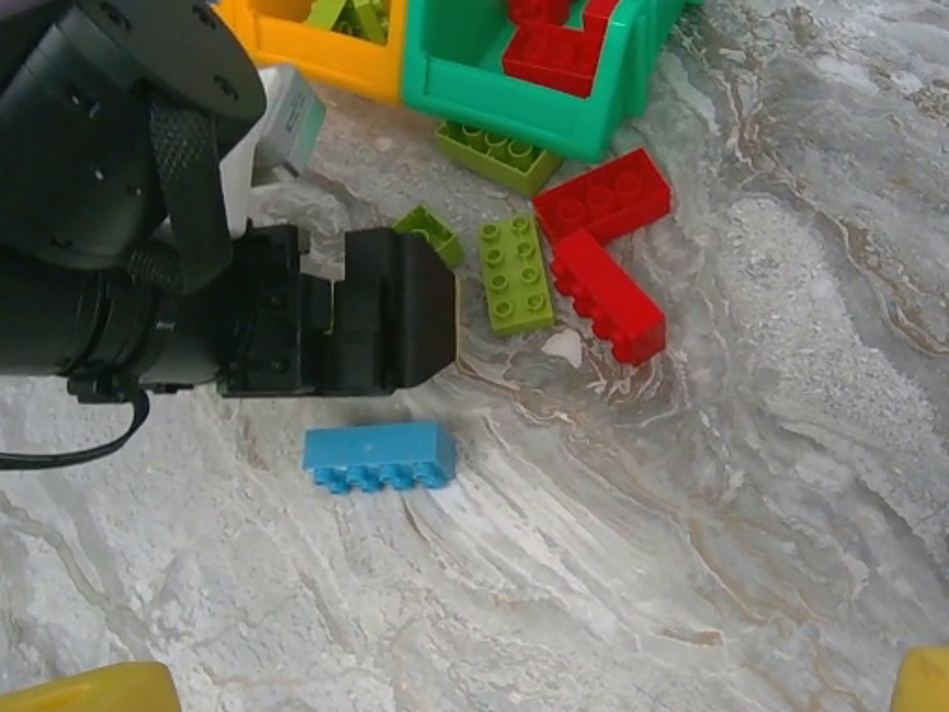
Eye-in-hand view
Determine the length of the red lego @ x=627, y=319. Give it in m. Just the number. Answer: 0.070
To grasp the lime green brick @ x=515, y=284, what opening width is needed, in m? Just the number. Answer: 0.032
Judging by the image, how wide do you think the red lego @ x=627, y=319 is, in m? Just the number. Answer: 0.027
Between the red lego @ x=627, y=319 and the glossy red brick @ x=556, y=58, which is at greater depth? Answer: glossy red brick
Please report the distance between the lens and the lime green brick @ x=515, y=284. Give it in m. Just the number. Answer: 0.371
